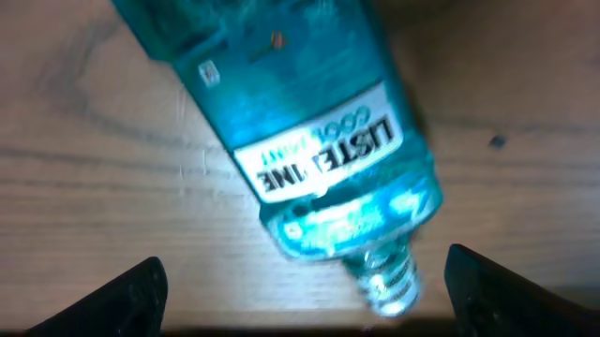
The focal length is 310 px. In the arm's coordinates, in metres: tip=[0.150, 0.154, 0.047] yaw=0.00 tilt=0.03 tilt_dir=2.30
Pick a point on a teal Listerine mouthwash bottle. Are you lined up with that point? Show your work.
Teal Listerine mouthwash bottle: pixel (309, 122)
Where the gripper would land: (298, 237)
Offset right in the image ≈ 0.004 m
Offset up in the image ≈ 0.044 m
Image right, in the arm's axes = (cos(yaw), sin(yaw)) = (cos(0.00), sin(0.00)) = (1.000, 0.000)
Image up, in the arm's axes = (-sin(yaw), cos(yaw)) = (0.000, 1.000)
Move = offset right * image right + offset up * image up = 0.004 * (1.000, 0.000) + 0.044 * (0.000, 1.000) = (0.004, 0.044) m
Target = tip + move = (0.150, 0.154) + (0.004, 0.044) = (0.154, 0.198) m
Length of the move = sqrt(0.004^2 + 0.044^2) = 0.044 m
Lined up (within 0.02 m)? 0.044 >= 0.02, so no
